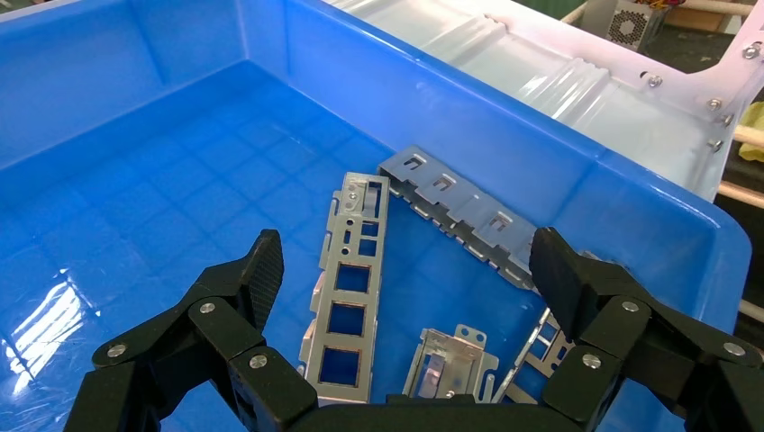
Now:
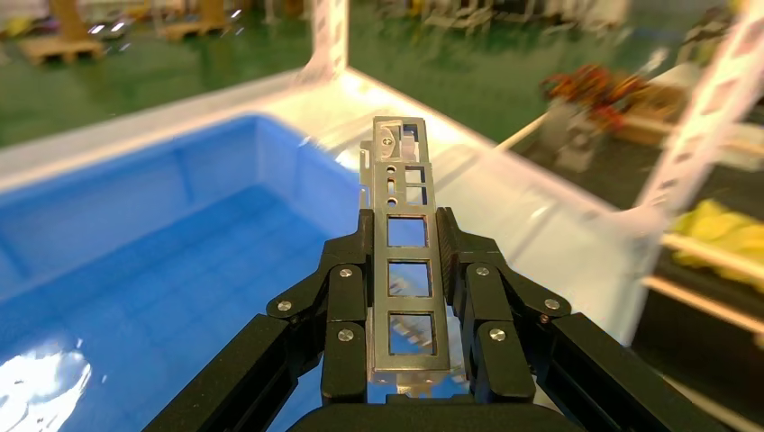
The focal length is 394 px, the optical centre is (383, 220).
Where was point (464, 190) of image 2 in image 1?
[494, 60]
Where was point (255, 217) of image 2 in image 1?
[240, 98]
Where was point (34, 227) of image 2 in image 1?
out of view
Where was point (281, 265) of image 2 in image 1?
[272, 149]
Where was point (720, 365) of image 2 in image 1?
out of view
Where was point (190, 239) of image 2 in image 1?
[163, 125]
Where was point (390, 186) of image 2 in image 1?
moved
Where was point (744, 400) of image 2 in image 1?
out of view
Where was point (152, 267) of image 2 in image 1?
[119, 156]
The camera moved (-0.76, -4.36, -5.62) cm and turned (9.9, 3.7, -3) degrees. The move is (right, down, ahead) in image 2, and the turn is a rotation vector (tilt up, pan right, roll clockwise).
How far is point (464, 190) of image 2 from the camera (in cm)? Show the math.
Match in image 1: (494, 60)
Lens distortion: small
Corrected for the turn = (494, 60) rotated by (-9.9, -3.7, 3) degrees = (468, 142)
Parallax in y = 142 - 190 = -48 px
Pixels from centre = 142 - 220 = -78 px
Depth = (focal length * move down - pixels from centre * move ahead) / parallax = (394 * (-4.36) - (-78) * (-5.62)) / (-48) = (-1717.84 - 438.36) / (-48) = -2156.2 / (-48) = 44.9 cm
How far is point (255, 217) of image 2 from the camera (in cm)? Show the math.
Match in image 1: (240, 98)
Lens distortion: small
Corrected for the turn = (240, 98) rotated by (-9.9, -3.7, 3) degrees = (222, 160)
Parallax in y = 160 - 217 = -57 px
Pixels from centre = 160 - 220 = -60 px
Depth = (focal length * move down - pixels from centre * move ahead) / parallax = (394 * (-4.36) - (-60) * (-5.62)) / (-57) = (-1717.84 - 337.2) / (-57) = -2055.04 / (-57) = 36.1 cm
